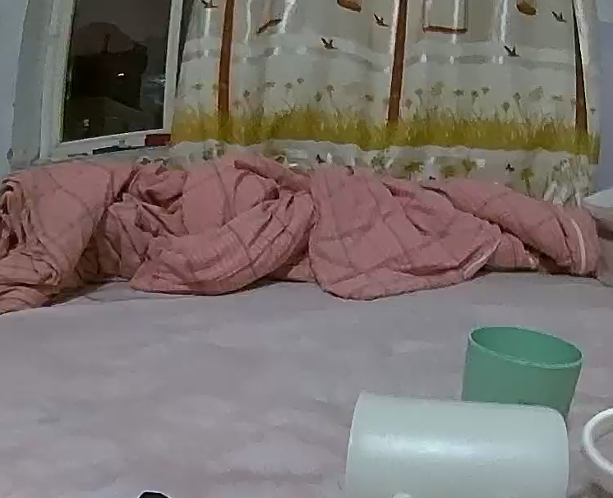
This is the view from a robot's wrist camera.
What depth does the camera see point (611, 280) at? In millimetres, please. The camera is 1062 mm from point (611, 280).
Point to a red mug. I can't tell, because I don't see any red mug.
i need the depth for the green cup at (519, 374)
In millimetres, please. Roughly 311 mm.
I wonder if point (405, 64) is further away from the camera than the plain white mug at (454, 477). Yes.
